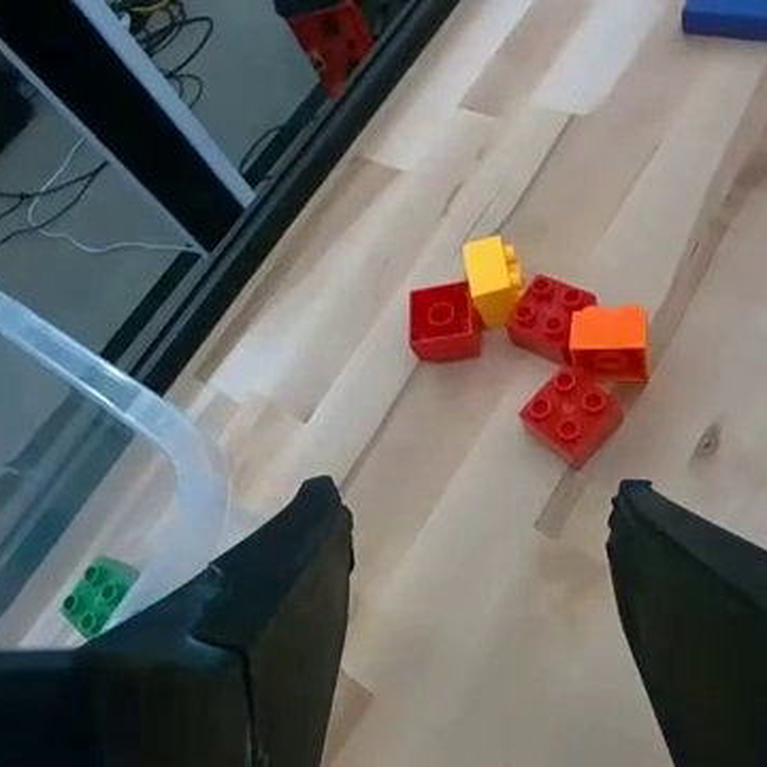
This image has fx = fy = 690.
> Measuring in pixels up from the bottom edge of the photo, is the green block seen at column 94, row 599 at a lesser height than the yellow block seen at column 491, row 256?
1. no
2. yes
2
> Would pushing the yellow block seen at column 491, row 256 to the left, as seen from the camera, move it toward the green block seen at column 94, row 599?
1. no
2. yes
2
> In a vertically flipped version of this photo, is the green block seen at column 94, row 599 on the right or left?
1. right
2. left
2
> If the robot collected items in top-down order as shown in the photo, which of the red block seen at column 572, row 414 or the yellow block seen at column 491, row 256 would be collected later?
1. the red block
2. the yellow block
1
